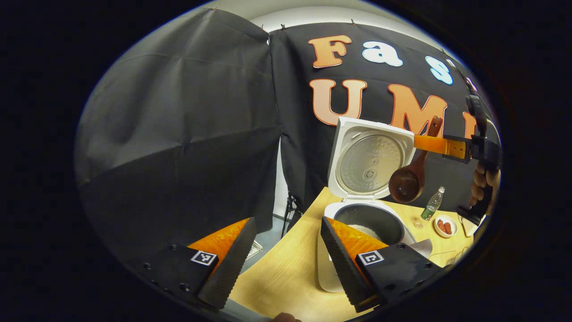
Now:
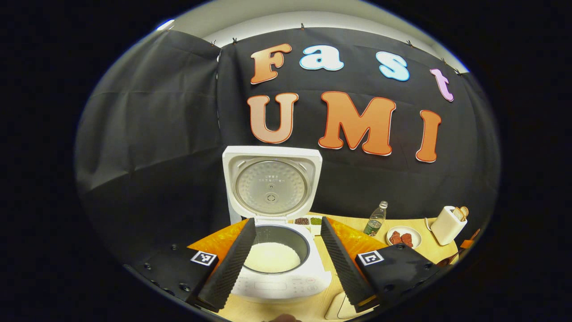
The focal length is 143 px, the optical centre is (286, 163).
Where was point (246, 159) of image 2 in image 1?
[361, 131]
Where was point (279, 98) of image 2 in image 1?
[347, 83]
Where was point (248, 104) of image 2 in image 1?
[311, 86]
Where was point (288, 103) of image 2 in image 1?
[356, 89]
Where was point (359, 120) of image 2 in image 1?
[420, 113]
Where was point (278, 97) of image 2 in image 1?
[345, 83]
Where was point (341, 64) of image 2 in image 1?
[400, 62]
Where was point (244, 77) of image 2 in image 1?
[303, 61]
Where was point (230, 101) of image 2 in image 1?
[288, 82]
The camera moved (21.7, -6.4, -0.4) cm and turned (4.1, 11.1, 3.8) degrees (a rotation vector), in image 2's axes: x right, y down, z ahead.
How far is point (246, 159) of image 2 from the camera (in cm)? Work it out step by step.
In image 1: (361, 131)
Lens distortion: too large to triangulate
Depth ≈ 35.1 cm
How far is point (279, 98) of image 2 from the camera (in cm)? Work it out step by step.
In image 1: (347, 83)
Lens distortion: too large to triangulate
Depth ≈ 73.5 cm
